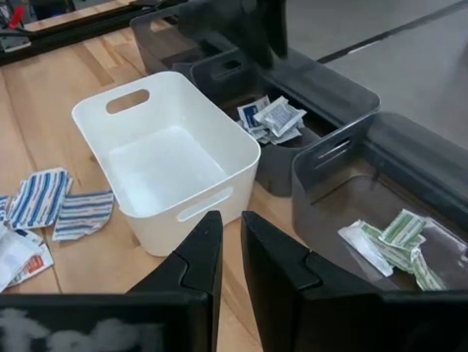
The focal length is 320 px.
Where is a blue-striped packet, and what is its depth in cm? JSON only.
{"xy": [86, 208], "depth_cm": 35.7}
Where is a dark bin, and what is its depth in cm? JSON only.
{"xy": [382, 169], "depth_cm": 35.2}
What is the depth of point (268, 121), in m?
0.399
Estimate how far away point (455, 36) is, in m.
2.385
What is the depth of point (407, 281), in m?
0.269
